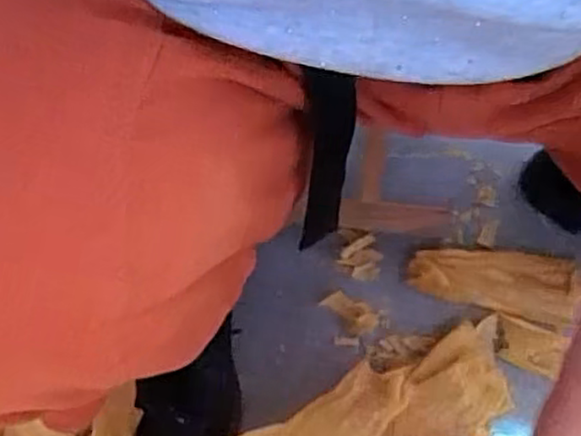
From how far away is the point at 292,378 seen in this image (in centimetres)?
62.0

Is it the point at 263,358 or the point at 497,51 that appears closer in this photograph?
the point at 497,51

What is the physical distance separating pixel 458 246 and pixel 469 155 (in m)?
0.110

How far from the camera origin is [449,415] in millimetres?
565

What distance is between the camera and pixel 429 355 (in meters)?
0.609

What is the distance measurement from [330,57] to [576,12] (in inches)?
3.29

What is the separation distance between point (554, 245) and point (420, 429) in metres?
0.243

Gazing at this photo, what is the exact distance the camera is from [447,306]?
2.090 ft

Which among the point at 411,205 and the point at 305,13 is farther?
the point at 411,205

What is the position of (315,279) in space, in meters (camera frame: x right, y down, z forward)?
(0.024, 0.060, 0.657)

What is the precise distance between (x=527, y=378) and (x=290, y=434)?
0.240 meters

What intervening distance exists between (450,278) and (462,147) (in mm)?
161

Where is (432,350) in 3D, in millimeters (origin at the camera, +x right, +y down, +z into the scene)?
(128, 120, 615)

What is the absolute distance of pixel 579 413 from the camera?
0.251 m

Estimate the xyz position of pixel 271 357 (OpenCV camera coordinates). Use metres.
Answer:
(-0.018, 0.130, 0.626)

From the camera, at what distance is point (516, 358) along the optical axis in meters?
0.619

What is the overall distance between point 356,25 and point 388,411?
369mm

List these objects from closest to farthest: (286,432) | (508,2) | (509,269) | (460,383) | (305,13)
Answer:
(508,2) < (305,13) < (286,432) < (460,383) < (509,269)

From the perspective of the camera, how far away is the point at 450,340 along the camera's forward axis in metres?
0.617

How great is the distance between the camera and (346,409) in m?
0.534

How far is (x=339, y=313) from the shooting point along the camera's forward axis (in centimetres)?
64.2

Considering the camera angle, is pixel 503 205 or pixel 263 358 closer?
pixel 263 358

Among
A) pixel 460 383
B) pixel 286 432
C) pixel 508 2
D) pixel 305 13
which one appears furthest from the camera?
pixel 460 383
